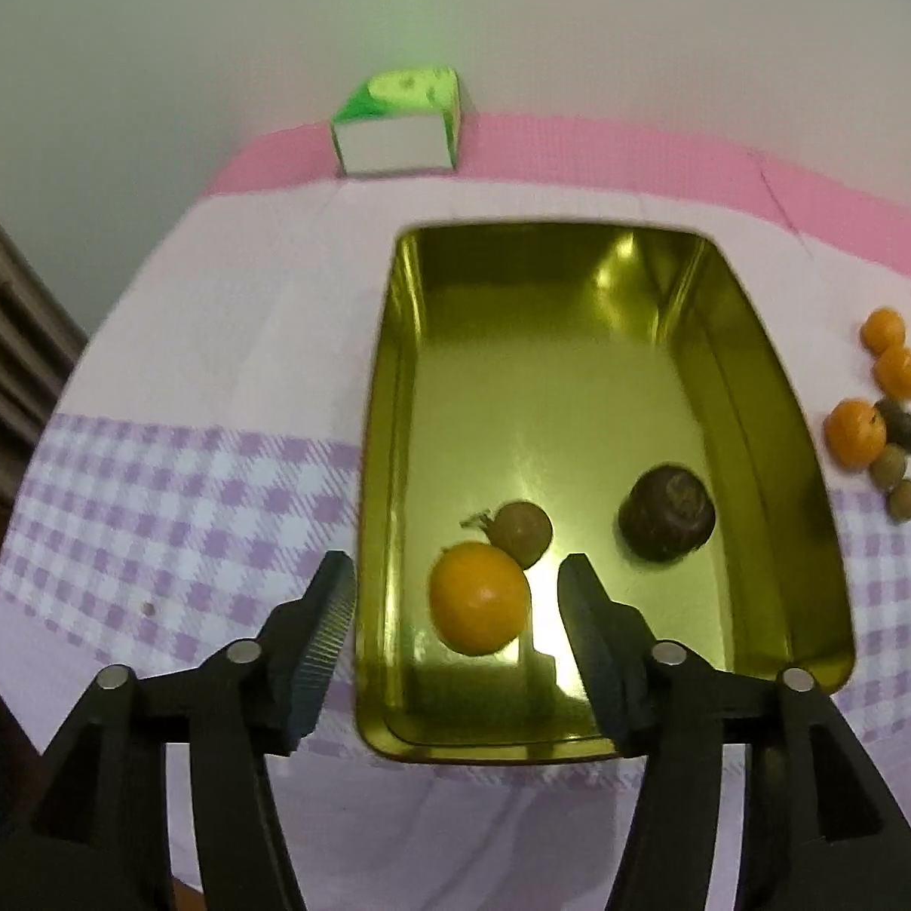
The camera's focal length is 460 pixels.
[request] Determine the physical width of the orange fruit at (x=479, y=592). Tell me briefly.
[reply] The orange fruit at (x=479, y=592) has a width of 3.4 cm.
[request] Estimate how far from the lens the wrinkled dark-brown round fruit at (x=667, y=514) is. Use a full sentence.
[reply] The depth of the wrinkled dark-brown round fruit at (x=667, y=514) is 16.3 cm.
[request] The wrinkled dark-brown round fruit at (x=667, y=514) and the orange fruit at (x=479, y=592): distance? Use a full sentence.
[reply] A straight line from the wrinkled dark-brown round fruit at (x=667, y=514) to the orange fruit at (x=479, y=592) would be 7.9 cm long.
